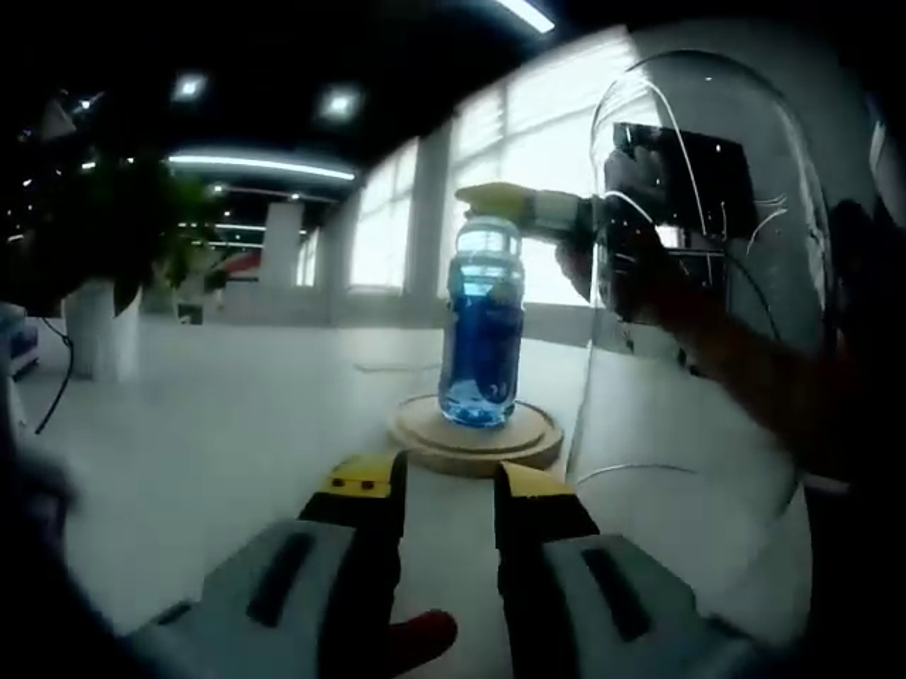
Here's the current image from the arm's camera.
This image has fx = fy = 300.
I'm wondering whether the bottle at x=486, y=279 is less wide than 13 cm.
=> Yes.
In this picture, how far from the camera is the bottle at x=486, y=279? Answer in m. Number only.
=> 0.237
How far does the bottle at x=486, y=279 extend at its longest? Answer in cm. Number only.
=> 18.1
